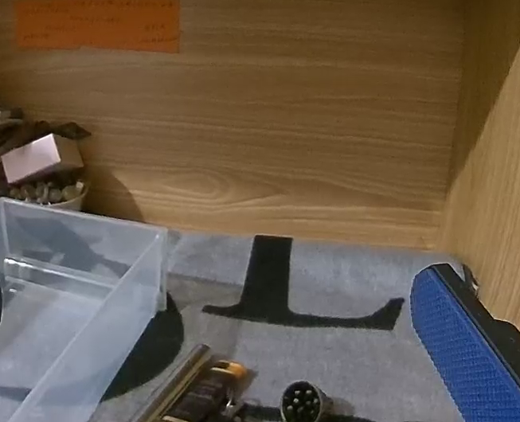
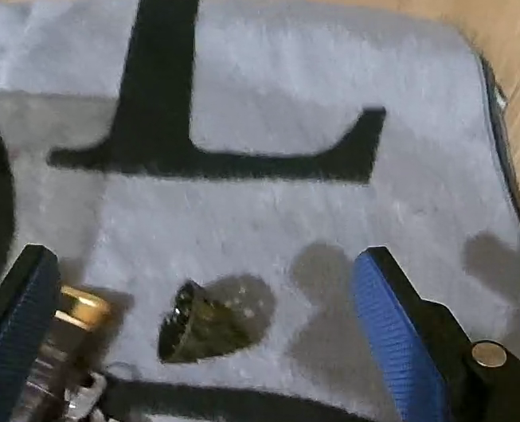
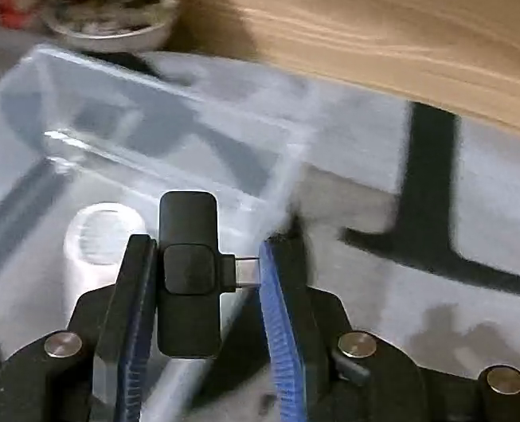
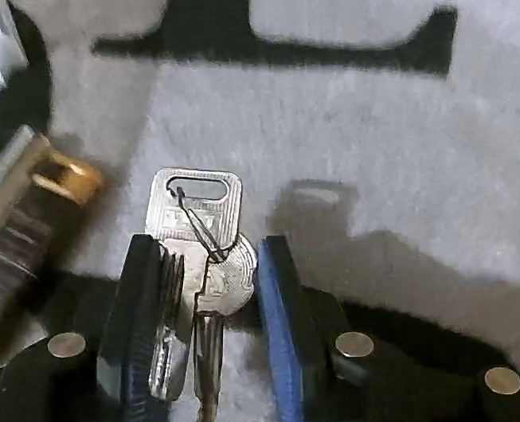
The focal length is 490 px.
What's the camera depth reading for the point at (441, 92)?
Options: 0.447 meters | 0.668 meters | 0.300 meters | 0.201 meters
0.201 meters
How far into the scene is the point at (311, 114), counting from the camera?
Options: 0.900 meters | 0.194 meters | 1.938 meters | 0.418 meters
0.194 meters
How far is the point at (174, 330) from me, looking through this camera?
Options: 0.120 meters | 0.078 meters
0.120 meters
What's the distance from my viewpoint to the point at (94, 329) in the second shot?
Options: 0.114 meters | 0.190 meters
0.190 meters
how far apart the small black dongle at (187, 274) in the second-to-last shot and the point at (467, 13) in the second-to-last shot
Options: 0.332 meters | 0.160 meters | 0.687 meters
0.332 meters
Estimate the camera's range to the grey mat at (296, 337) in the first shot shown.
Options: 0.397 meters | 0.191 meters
0.397 meters
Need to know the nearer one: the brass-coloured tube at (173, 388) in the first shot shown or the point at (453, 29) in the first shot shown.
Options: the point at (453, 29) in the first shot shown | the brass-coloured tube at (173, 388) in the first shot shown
the brass-coloured tube at (173, 388) in the first shot shown
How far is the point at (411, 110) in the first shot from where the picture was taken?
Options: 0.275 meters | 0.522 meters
0.522 meters
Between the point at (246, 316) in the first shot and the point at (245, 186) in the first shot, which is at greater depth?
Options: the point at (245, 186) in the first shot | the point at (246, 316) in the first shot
the point at (245, 186) in the first shot
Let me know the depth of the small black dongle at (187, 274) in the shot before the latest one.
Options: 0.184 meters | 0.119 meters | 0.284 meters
0.119 meters
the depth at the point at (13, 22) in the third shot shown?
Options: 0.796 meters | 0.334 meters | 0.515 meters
0.334 meters
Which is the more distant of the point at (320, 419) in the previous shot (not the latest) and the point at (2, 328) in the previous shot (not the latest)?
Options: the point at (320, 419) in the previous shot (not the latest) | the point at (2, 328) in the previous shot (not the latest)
the point at (2, 328) in the previous shot (not the latest)
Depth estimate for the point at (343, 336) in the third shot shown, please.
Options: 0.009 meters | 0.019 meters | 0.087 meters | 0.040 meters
0.087 meters
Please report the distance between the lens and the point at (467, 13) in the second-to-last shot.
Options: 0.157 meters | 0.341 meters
0.341 meters
